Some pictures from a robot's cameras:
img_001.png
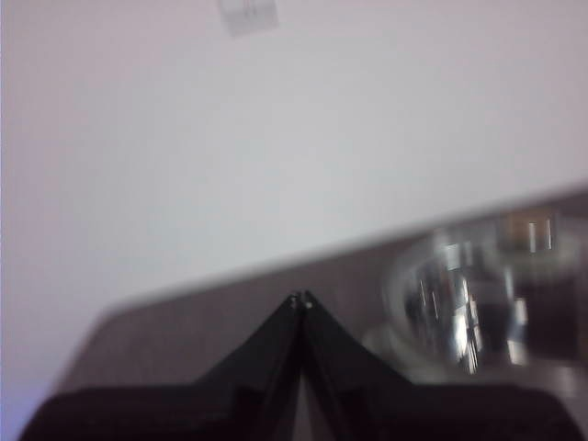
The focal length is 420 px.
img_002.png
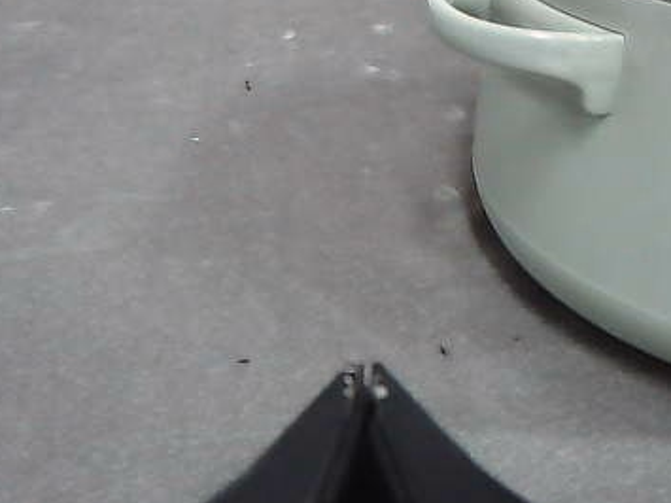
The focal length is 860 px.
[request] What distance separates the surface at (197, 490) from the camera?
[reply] 266 millimeters.
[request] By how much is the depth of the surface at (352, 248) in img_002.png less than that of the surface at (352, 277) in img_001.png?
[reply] 351 millimeters.
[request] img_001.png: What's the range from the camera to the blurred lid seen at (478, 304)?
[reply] 435 millimeters.
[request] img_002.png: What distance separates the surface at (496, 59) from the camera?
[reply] 244 millimeters.
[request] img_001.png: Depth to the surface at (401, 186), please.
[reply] 857 millimeters.
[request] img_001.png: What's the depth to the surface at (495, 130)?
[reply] 849 millimeters.
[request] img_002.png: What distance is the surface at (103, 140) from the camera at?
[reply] 457 millimeters.
